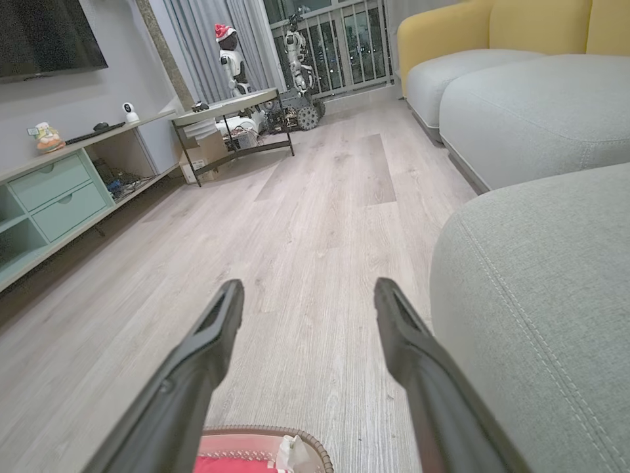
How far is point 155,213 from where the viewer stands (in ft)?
6.747

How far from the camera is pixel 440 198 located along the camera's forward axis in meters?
1.296

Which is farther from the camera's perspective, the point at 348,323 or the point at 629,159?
the point at 348,323

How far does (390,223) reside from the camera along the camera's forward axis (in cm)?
123.1

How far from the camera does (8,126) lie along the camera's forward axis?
162.1 cm

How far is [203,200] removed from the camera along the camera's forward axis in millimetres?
2054

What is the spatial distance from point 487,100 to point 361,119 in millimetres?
2077

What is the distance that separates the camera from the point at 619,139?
579 mm

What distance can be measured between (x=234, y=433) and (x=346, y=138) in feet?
7.615

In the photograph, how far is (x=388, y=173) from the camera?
1.672 metres

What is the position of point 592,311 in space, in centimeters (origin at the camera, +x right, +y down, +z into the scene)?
(23.2, 6.3, 27.7)

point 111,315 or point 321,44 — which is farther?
point 321,44

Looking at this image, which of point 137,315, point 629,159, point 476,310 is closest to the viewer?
point 476,310

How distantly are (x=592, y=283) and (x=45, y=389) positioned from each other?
1238 millimetres

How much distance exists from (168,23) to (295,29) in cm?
122.4

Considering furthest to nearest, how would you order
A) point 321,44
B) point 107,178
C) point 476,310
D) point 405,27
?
point 321,44, point 405,27, point 107,178, point 476,310

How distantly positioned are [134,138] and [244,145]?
106.4cm

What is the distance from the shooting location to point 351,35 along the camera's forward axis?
3.556 metres

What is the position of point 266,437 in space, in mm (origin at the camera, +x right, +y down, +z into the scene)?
(-71, 291, 474)

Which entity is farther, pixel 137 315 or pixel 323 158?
pixel 323 158

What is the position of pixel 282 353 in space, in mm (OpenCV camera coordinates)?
(-78, 285, 796)

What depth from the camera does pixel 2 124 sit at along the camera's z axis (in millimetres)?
1598

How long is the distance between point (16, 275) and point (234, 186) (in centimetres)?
120.5
